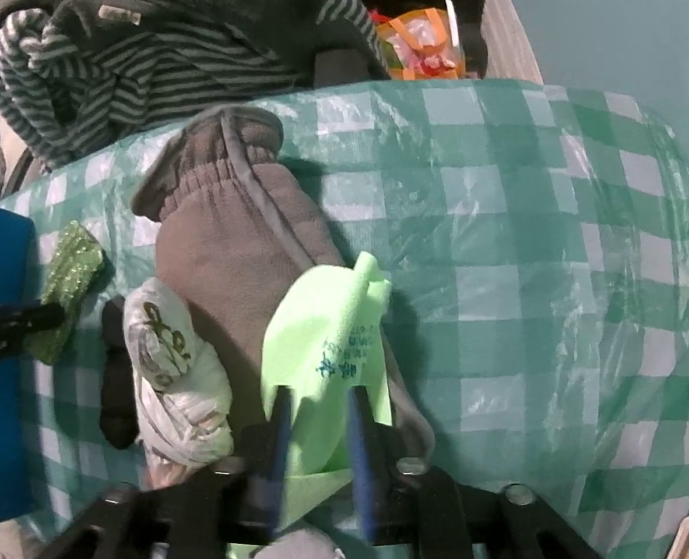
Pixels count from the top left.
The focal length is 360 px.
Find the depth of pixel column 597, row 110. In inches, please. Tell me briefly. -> In camera coordinates, pixel column 597, row 110 has a depth of 7.4 in.
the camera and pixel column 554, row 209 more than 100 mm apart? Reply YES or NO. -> YES
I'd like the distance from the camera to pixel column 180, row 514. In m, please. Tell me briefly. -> Pixel column 180, row 514 lies at roughly 0.055 m from the camera.
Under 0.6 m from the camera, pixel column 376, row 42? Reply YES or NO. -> YES
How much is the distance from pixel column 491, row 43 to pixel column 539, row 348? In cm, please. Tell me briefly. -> The real-world distance between pixel column 491, row 43 and pixel column 539, row 348 is approximately 92.8 cm.
